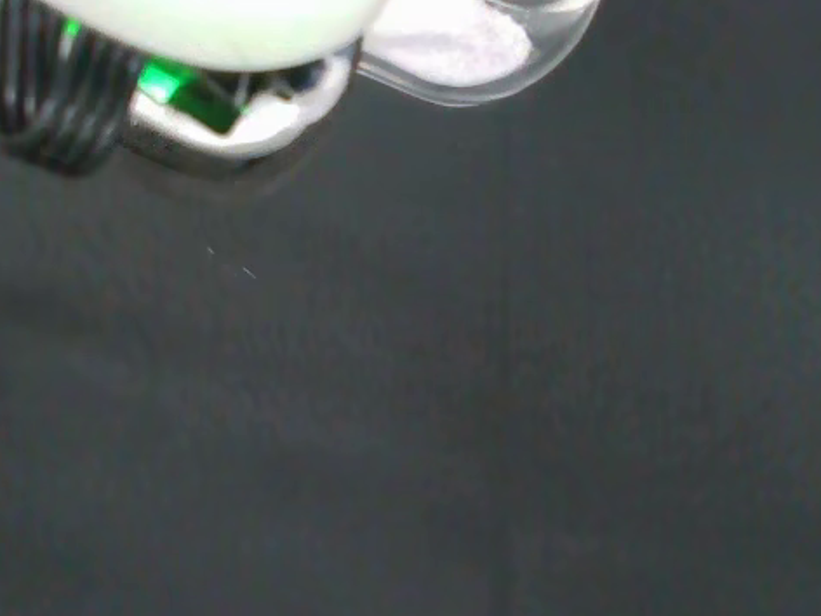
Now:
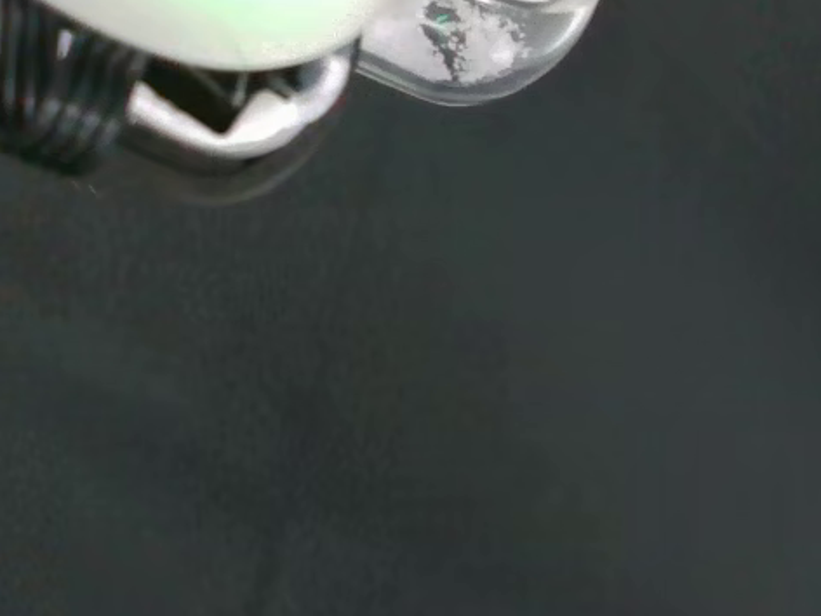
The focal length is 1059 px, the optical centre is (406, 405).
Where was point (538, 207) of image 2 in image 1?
[690, 158]
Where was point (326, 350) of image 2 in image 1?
[505, 357]
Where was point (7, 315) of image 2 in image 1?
[200, 404]
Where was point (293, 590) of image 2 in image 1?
[535, 597]
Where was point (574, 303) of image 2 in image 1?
[757, 241]
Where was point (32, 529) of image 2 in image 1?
[269, 593]
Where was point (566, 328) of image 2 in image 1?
[755, 268]
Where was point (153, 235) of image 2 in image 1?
[312, 296]
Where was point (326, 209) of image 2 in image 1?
[470, 224]
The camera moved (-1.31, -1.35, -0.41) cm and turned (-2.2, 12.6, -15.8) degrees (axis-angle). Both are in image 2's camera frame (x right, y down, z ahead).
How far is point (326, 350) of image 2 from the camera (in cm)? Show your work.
Same point in image 1: (505, 357)
Lens distortion: small
With the camera's turn undone = (505, 357) rotated by (2.2, -12.6, 15.8) degrees = (289, 313)
Parallax in x = 289 − 326 = -37 px
Pixels from centre = 289 − 406 = -117 px
Depth = (focal length × move right − pixels from centre × move ahead) ÷ parallax = (1059 × (-1.31) − (-117) × (-0.41)) ÷ (-37) = (-1387.29 − 47.97) ÷ (-37) = -1435.26 ÷ (-37) = 38.8 cm
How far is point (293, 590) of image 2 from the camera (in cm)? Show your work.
Same point in image 1: (535, 597)
Lens distortion: small
With the camera's turn undone = (535, 597) rotated by (2.2, -12.6, 15.8) degrees = (252, 552)
Parallax in x = 252 − 293 = -41 px
Pixels from centre = 252 − 406 = -154 px
Depth = (focal length × move right − pixels from centre × move ahead) ÷ parallax = (1059 × (-1.31) − (-154) × (-0.41)) ÷ (-41) = (-1387.29 − 63.14) ÷ (-41) = -1450.43 ÷ (-41) = 35.4 cm
